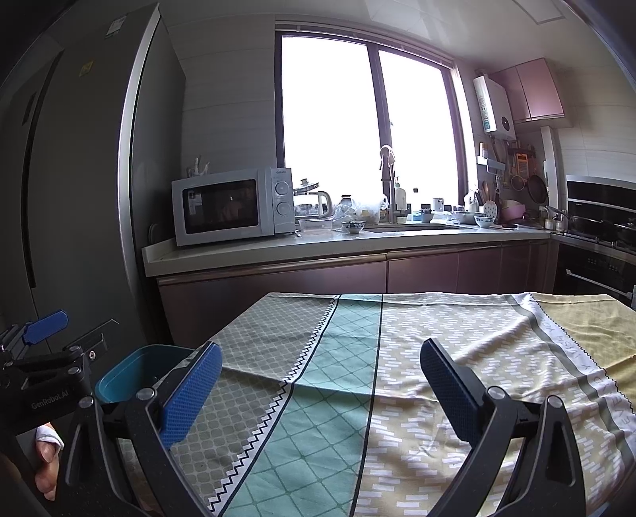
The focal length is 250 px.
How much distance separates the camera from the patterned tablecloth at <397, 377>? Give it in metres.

0.247 m

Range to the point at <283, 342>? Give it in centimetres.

33.9 cm

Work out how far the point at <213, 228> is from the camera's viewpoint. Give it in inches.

31.5 in

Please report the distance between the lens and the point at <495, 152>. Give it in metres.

1.415 m

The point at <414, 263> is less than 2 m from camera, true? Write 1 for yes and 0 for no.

1

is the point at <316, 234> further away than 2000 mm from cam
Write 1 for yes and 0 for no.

0

